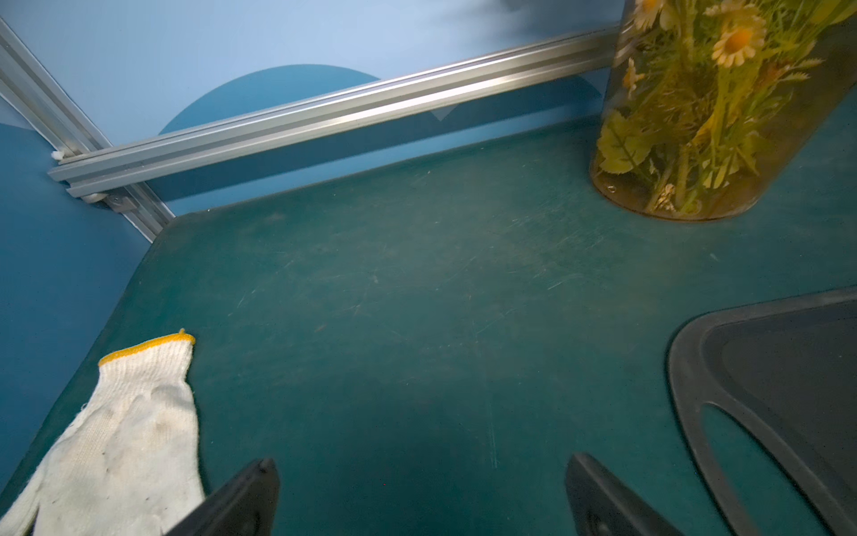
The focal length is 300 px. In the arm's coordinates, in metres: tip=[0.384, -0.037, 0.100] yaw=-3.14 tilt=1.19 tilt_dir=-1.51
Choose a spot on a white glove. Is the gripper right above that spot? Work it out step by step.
White glove: pixel (114, 481)
Going straight down, the gripper lands at: (448, 497)
Error right in the picture ~ -0.207 m
Error up in the picture ~ 0.010 m
Picture right, in the arm's axes = (cos(yaw), sin(yaw)) = (cos(-3.14), sin(-3.14)) = (-1.000, -0.002)
Picture up, in the arm's axes = (-sin(yaw), cos(yaw)) = (0.002, -1.000)
Move = error right * picture right + error up * picture up = -0.207 * (-1.000, -0.002) + 0.010 * (0.002, -1.000) = (0.207, -0.010) m
Goal = tip + move = (0.384, -0.037) + (0.207, -0.010) = (0.591, -0.047) m
Distance to move = sqrt(0.207**2 + (-0.010)**2) = 0.207 m
Lined up (within 0.02 m)? 0.207 >= 0.02, so no
